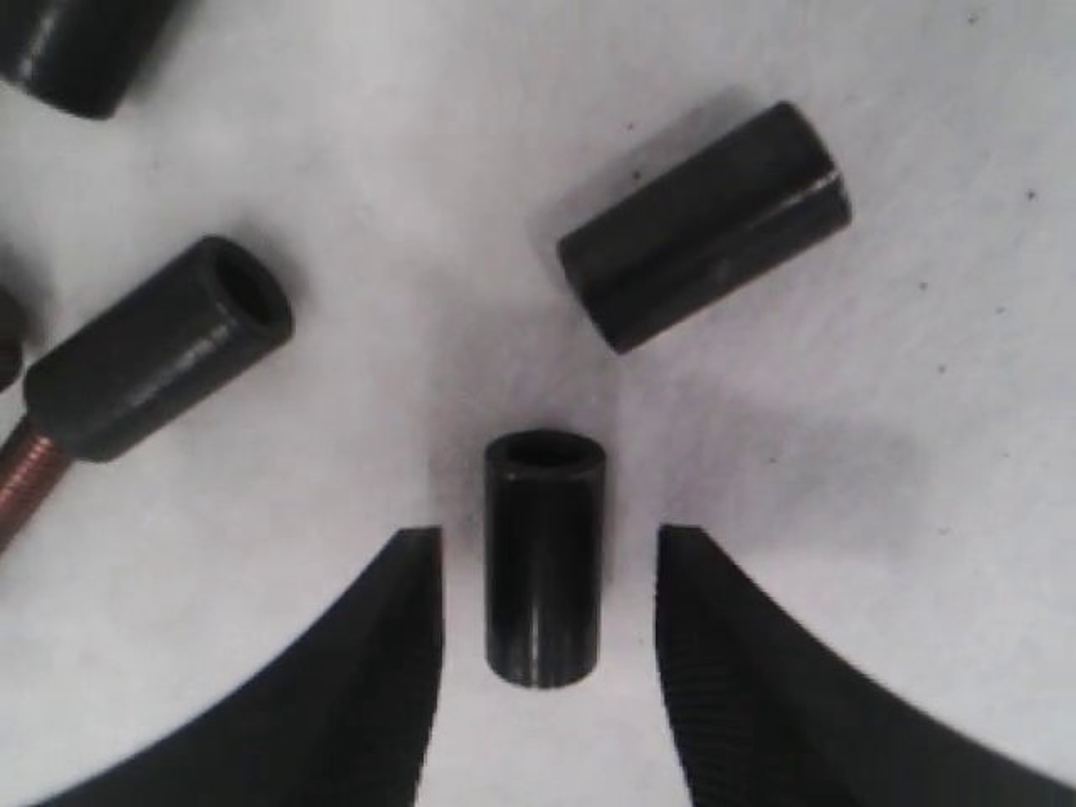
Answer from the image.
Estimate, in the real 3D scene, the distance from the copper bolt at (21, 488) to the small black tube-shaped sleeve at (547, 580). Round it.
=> approx 8 cm
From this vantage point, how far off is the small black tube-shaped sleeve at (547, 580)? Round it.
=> That's 12 cm.
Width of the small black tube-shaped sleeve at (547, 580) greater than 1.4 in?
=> No.
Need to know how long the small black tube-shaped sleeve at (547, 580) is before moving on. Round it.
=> I'd put the small black tube-shaped sleeve at (547, 580) at 4 cm.
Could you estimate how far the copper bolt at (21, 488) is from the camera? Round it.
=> The copper bolt at (21, 488) sits about 12 cm away.
